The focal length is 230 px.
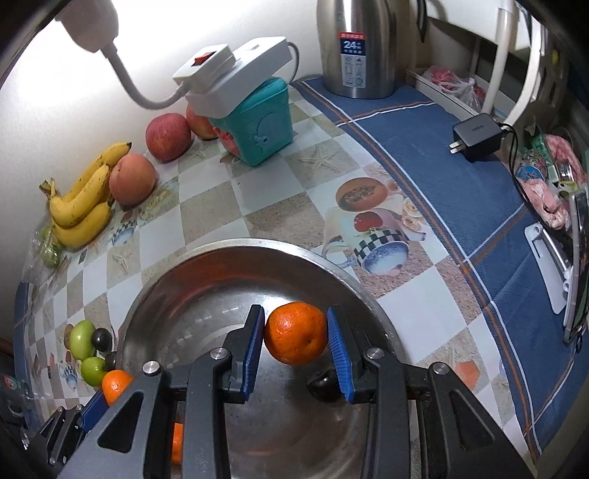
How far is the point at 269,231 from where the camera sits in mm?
205

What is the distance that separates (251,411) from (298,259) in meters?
0.13

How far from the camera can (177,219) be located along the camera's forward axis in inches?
9.15

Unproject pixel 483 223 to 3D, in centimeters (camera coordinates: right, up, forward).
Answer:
(20.2, 3.2, 17.5)

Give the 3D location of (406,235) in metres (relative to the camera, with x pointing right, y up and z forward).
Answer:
(0.100, 0.016, 0.183)

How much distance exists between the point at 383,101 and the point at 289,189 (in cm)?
24.1

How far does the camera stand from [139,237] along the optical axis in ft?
0.77

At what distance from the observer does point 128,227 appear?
0.804 ft

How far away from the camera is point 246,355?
0.255ft

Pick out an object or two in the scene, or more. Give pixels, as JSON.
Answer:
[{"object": "black plug-in charger", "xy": [475, 136]}]

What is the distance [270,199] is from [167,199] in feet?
0.46

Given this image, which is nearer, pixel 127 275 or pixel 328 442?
pixel 328 442

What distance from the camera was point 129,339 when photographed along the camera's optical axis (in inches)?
6.01

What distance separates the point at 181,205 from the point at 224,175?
0.204 ft

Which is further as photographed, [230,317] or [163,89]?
[163,89]

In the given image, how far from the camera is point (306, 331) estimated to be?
11.0 cm

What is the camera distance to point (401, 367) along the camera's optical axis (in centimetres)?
6.7

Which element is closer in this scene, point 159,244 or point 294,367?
point 294,367
